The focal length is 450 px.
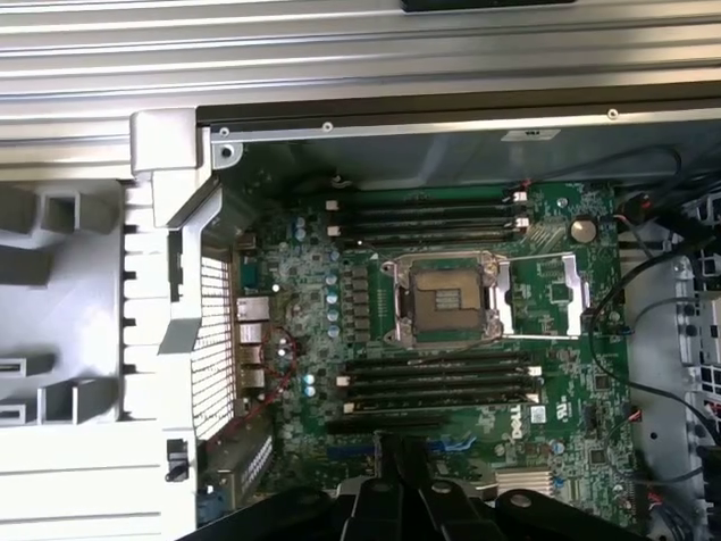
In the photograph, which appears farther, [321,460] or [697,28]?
[697,28]

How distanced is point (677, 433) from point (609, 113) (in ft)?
0.959

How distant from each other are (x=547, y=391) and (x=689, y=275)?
15.1 cm

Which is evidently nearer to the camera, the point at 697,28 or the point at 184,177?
the point at 184,177

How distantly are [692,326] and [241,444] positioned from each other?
36.5cm

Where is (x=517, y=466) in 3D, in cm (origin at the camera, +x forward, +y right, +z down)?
(35.2, 12.5, 15.7)

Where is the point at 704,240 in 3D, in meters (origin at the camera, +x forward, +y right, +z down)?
(0.330, 0.257, -0.022)

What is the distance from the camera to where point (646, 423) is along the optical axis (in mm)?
367

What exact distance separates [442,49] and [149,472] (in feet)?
1.447

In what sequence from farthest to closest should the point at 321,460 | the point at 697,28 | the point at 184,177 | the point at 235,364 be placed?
the point at 697,28 → the point at 321,460 → the point at 235,364 → the point at 184,177

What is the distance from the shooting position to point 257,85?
1.290 feet

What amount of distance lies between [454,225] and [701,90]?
17.8 cm

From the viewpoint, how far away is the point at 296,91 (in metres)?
0.393

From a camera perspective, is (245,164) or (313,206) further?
(313,206)

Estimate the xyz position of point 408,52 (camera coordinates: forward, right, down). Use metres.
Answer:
(0.396, 0.042, -0.192)

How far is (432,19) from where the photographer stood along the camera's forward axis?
397 millimetres

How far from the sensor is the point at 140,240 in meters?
0.383

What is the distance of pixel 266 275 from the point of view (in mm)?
362

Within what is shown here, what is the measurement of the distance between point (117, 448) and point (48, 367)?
0.088 meters

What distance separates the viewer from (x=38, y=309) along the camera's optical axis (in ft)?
1.218

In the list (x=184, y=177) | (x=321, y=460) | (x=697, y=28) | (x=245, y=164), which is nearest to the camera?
(x=184, y=177)

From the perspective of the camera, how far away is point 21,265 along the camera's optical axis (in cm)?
34.5

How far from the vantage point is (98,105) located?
0.392 metres
